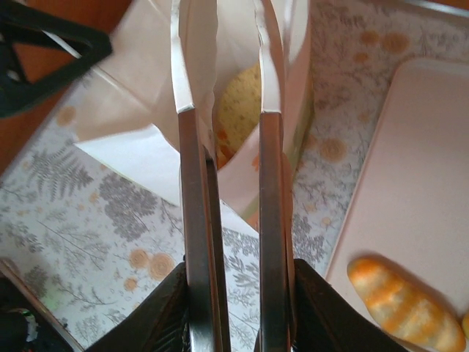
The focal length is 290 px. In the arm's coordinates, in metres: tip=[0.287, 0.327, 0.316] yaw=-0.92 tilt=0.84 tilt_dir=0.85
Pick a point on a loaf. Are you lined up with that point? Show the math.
Loaf: at (237, 99)
Spot straight below the gripper: (241, 274)
Gap right in the image ≈ -0.036 m
Gap up in the image ≈ 0.187 m
Image right, in the arm's axes = (cos(yaw), sin(yaw)) = (cos(-0.92), sin(-0.92)) = (0.606, -0.796)
Image up, in the arm's axes = (-sin(yaw), cos(yaw)) = (0.796, 0.606)
Move = gap right · image right + gap up · image up = -0.036 · (0.606, -0.796) + 0.187 · (0.796, 0.606) = (0.127, 0.142) m
Target = tip + move = (0.287, 0.327) + (0.127, 0.142) = (0.414, 0.469) m
Distance to move = √(0.127² + 0.142²) = 0.191 m
Lined up (within 0.02 m)? 0.191 ≥ 0.02, so no
